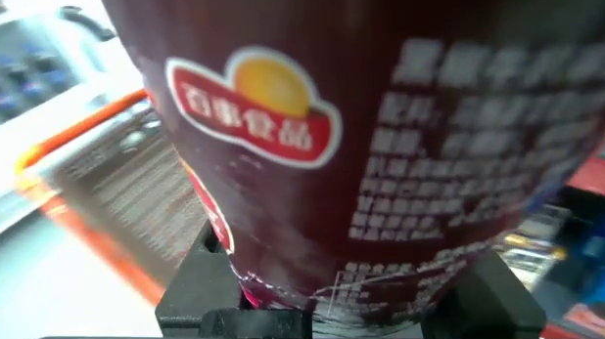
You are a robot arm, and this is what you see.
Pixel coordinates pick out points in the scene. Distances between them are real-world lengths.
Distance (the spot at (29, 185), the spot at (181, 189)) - 21.5 centimeters
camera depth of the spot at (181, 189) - 57.3 centimeters
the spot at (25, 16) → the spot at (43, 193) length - 104.5 centimeters
